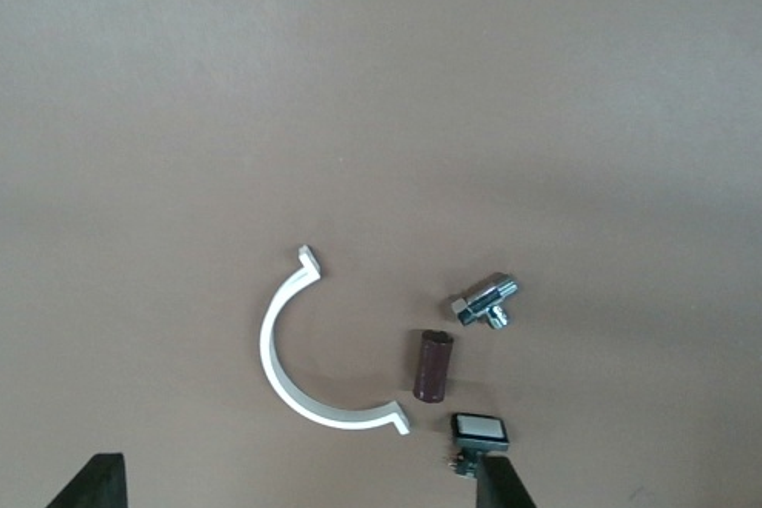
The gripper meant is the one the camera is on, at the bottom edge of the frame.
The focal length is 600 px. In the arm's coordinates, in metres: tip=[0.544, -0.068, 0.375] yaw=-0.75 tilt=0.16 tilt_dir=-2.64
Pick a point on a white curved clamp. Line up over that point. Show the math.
White curved clamp: at (274, 368)
Going straight down, the gripper lands at: (348, 232)
Offset right in the picture ~ -0.070 m
Offset up in the picture ~ -0.127 m
Picture right, in the arm's axes = (cos(yaw), sin(yaw)) = (cos(-0.75), sin(-0.75)) = (0.732, -0.682)
Picture up, in the arm's axes = (-sin(yaw), cos(yaw)) = (0.682, 0.732)
Move = offset right * picture right + offset up * picture up = -0.070 * (0.732, -0.682) + (-0.127) * (0.682, 0.732) = (-0.138, -0.045) m
Goal = tip + move = (0.544, -0.068) + (-0.138, -0.045) = (0.406, -0.113) m
Length of the move = sqrt((-0.138)**2 + (-0.045)**2) = 0.145 m
Lined up before the move (within 0.02 m)? 0.145 >= 0.02, so no
